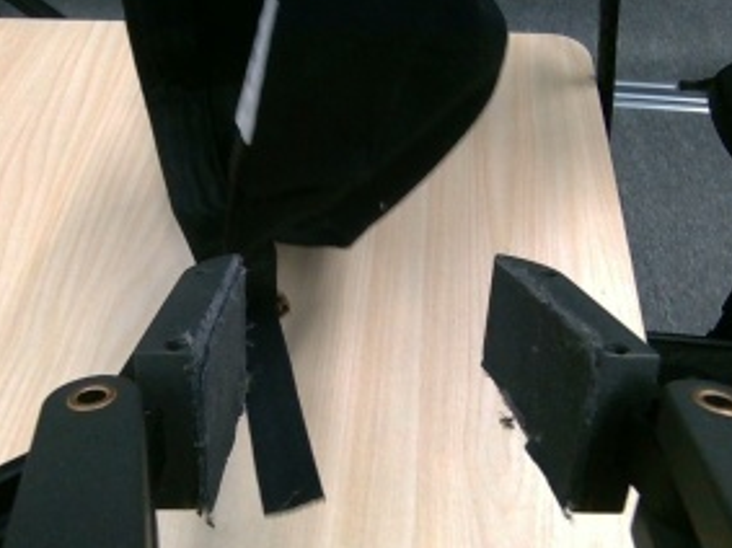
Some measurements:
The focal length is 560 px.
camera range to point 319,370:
10.6in
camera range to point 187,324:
3.1in
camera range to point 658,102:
51.0in
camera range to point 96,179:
13.0in
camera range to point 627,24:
57.1in
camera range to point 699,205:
45.2in
